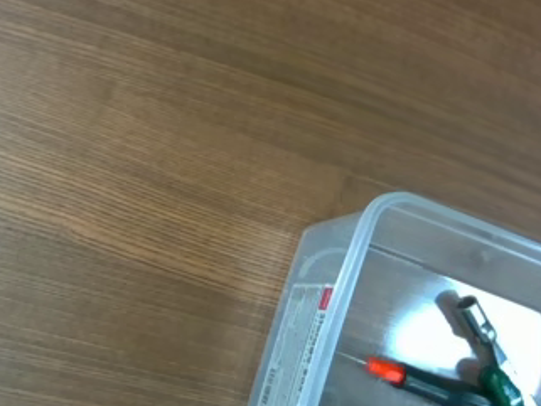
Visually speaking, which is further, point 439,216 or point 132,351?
point 132,351

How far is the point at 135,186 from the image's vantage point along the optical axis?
1.094 feet

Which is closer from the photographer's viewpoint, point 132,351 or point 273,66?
point 132,351

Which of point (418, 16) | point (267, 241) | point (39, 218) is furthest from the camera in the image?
point (418, 16)

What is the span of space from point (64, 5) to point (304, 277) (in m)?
0.222

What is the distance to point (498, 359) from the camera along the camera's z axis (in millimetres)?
407

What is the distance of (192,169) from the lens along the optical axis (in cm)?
34.8

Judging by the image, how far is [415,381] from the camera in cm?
37.9

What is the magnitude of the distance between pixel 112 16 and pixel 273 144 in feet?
0.429

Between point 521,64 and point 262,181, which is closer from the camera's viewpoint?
point 262,181

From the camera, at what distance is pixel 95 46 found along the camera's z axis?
0.333 m

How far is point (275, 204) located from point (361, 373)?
128 millimetres

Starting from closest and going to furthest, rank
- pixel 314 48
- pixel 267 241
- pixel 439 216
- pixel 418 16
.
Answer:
pixel 439 216, pixel 267 241, pixel 314 48, pixel 418 16

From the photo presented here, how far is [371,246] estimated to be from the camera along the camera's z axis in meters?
0.385

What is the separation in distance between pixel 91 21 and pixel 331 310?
8.91 inches

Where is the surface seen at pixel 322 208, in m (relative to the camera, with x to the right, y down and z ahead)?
(0.033, 0.004, 0.376)

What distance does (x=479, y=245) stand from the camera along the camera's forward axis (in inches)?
12.28

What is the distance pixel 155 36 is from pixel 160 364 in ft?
0.679

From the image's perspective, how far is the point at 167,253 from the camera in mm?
336

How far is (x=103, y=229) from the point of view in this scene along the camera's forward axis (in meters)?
0.323

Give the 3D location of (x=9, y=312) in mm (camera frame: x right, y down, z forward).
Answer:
(-153, 64, 299)

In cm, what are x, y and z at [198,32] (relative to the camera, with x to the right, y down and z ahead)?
(-4.8, -11.0, 35.8)

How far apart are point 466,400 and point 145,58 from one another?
31.5 cm
